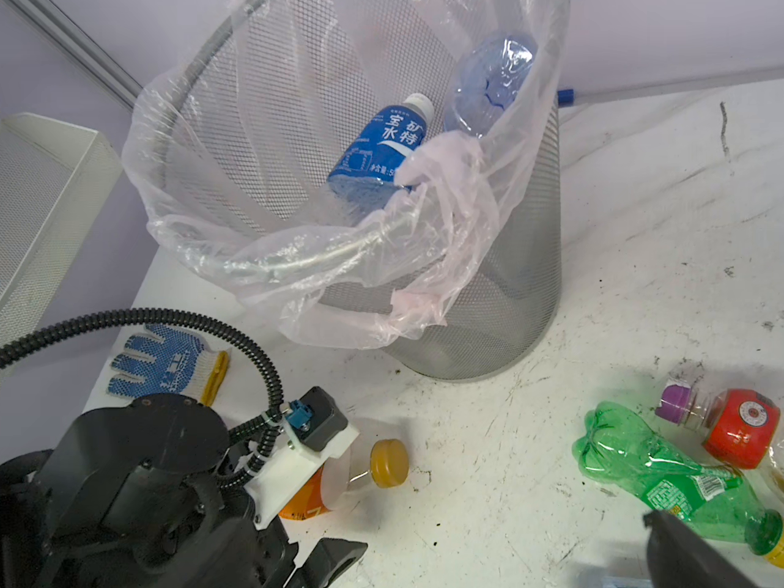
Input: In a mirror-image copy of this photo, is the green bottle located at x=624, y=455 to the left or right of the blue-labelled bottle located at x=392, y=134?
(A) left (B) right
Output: (A)
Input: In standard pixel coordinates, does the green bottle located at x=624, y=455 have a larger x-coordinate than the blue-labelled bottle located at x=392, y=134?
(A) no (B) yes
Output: (B)
